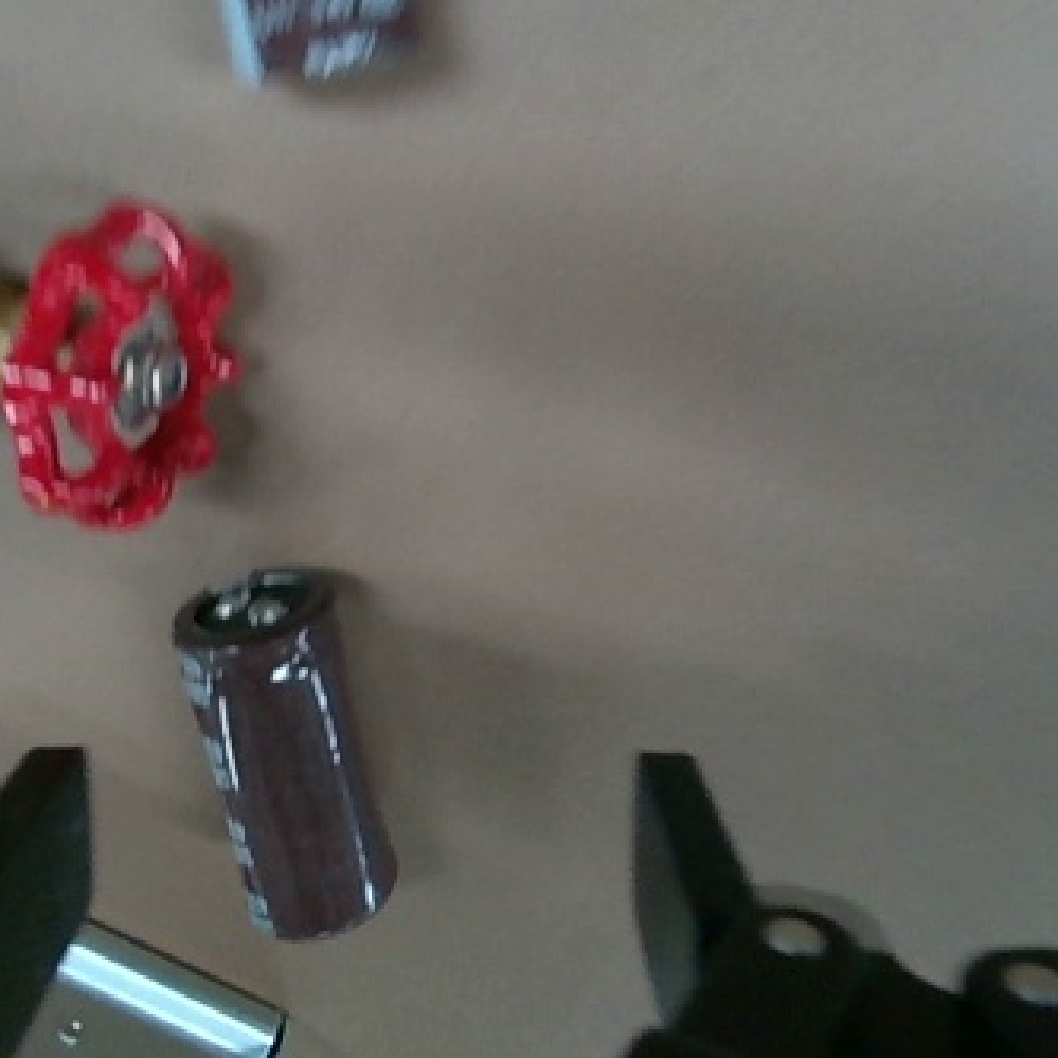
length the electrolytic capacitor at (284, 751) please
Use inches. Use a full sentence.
The physical length of the electrolytic capacitor at (284, 751) comes to roughly 3 in.
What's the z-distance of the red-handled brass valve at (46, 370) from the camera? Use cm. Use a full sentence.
From the viewpoint of this photo, the red-handled brass valve at (46, 370) is 18 cm away.
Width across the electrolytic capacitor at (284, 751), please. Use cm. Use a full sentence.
The electrolytic capacitor at (284, 751) is roughly 3 cm across.
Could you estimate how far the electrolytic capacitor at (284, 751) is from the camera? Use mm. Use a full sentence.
From the viewpoint of this photo, the electrolytic capacitor at (284, 751) is 216 mm away.
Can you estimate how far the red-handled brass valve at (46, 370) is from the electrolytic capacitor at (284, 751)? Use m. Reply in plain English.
Straight-line distance, the electrolytic capacitor at (284, 751) to the red-handled brass valve at (46, 370): 0.08 m.
